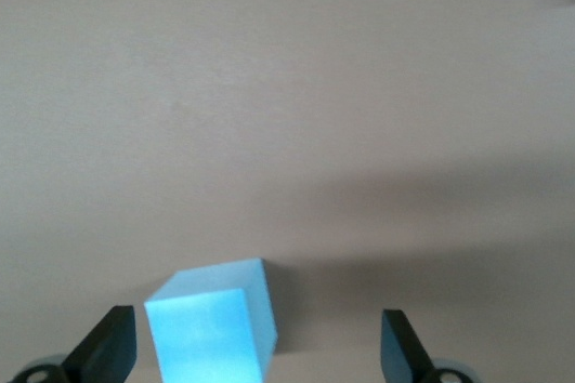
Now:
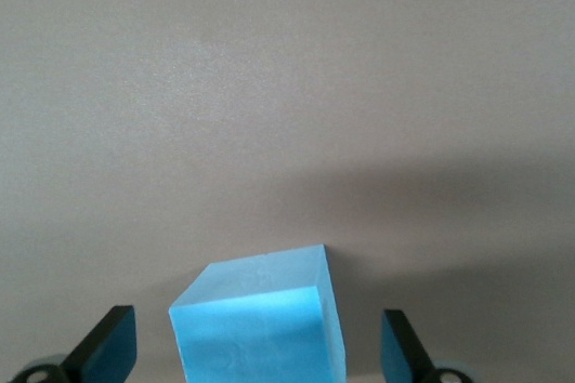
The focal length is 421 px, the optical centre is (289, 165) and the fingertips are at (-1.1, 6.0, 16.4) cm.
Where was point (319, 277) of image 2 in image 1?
[252, 281]
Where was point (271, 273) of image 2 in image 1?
[218, 278]
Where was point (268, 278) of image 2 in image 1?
[215, 282]
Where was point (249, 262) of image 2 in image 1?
[205, 270]
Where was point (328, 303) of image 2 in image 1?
[257, 299]
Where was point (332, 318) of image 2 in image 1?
[261, 310]
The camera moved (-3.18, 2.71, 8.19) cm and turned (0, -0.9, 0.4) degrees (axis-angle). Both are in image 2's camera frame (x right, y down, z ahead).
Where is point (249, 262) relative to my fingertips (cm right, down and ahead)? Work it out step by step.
In image 1: (205, 270)
Lens distortion: small
Without the rotation = (205, 270) rotated by (0, 0.9, -0.4) degrees = (213, 270)
Shift in x = 213 - 249 = -36 px
Pixels from centre = 213 - 289 = -76 px
Depth = (focal length · move right - pixels from centre · move ahead) / shift = (421 · (-3.18) - (-76) · 8.19) / (-36) = (-1338.78 - (-622.44)) / (-36) = -716.34 / (-36) = 19.9 cm
Right of the camera = (x - centre x) · depth / focal length = (249 - 289) · 19.9 / 421 = -1.9 cm
Down from the camera = (y - centre y) · depth / focal length = (262 - 165) · 19.9 / 421 = 4.6 cm
From the fingertips = (right, down, depth) - fingertips = (-1.9, 4.6, 19.9) - (-1.1, 6.0, 16.4) = (-0.8, -1.4, 3.5) cm
Between the fingers? no
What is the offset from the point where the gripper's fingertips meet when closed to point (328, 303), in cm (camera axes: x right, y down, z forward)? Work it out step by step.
In image 1: (257, 299)
Lens distortion: small
Without the rotation = (257, 299) rotated by (0, 0.9, -0.4) degrees = (265, 299)
Shift in x = 265 - 328 = -63 px
Pixels from centre = 265 - 289 = -24 px
Depth = (focal length · move right - pixels from centre · move ahead) / shift = (421 · (-3.18) - (-24) · 8.19) / (-63) = (-1338.78 - (-196.56)) / (-63) = -1142.22 / (-63) = 18.1 cm
Right of the camera = (x - centre x) · depth / focal length = (328 - 289) · 18.1 / 421 = 1.7 cm
Down from the camera = (y - centre y) · depth / focal length = (303 - 165) · 18.1 / 421 = 5.9 cm
From the fingertips = (right, down, depth) - fingertips = (1.7, 5.9, 18.1) - (-1.1, 6.0, 16.4) = (2.8, -0.1, 1.7) cm
Between the fingers? no
